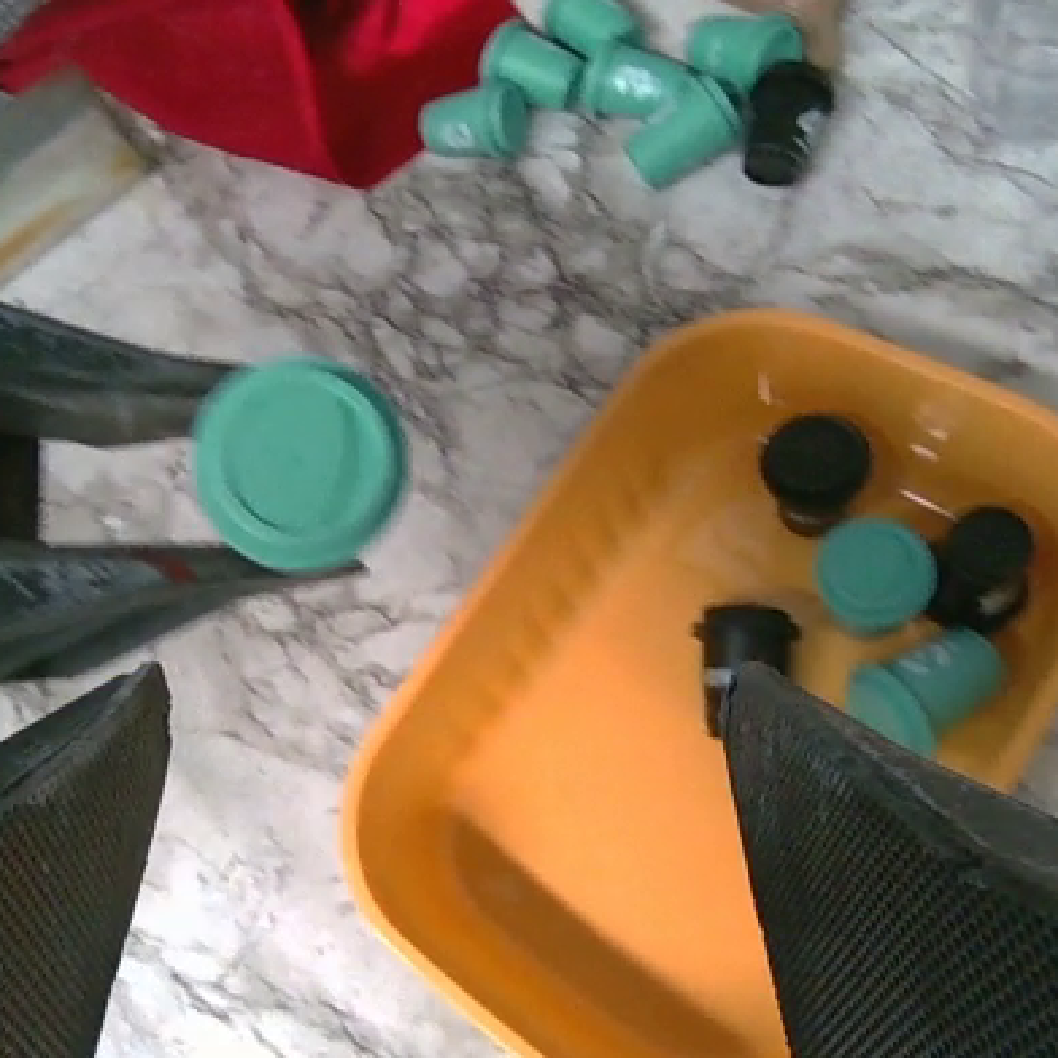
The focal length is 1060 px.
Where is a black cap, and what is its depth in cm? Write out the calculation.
Position in the image: (819, 452)
Endpoints: (773, 493), (868, 442)
Span in pixels = sqrt((868 - 773)**2 + (493 - 442)**2) = 108 px
True span ~ 3.5 cm
Depth = focal length * true span / span in pixels = 1060 * 3.5 / 108 = 34.4 cm
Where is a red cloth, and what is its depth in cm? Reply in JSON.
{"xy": [290, 41], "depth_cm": 50.6}
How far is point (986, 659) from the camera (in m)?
0.331
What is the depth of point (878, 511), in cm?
37.7
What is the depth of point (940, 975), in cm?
8.1
